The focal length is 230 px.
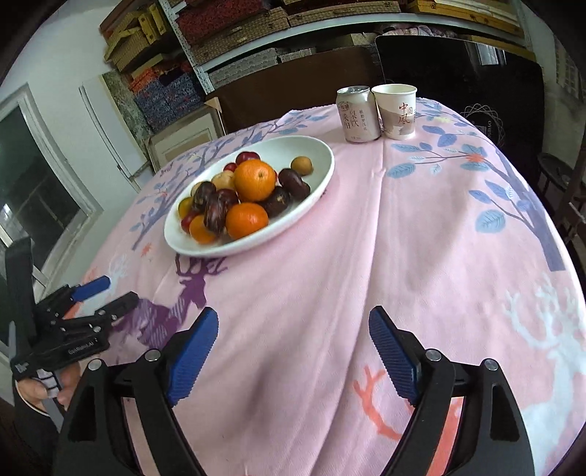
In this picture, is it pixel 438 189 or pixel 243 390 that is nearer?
pixel 243 390

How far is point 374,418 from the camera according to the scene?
0.111 meters

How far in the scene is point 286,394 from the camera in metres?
0.140

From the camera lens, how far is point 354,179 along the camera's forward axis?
0.894ft

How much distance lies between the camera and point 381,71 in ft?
2.441

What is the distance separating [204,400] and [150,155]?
5.341 ft

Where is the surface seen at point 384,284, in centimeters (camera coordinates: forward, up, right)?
(17.2, -2.8, 7.2)

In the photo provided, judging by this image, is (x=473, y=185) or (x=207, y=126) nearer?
(x=473, y=185)

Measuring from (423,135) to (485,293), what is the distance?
27.3cm

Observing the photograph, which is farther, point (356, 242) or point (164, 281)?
point (164, 281)

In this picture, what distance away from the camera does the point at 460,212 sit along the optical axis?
0.583 feet

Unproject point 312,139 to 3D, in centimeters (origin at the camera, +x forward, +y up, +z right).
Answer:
(31.1, 16.6, 2.7)

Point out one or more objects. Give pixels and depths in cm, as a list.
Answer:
- drink can (357, 114): 29.1 cm
- white plate (322, 154): 28.7 cm
- big orange (255, 179): 22.5 cm
- paper cup (397, 110): 26.1 cm

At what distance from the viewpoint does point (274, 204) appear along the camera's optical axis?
0.242m

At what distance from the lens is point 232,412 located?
13.9 cm

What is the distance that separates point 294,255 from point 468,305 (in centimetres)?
16.7

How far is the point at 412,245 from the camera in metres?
0.183

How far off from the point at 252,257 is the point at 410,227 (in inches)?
6.50
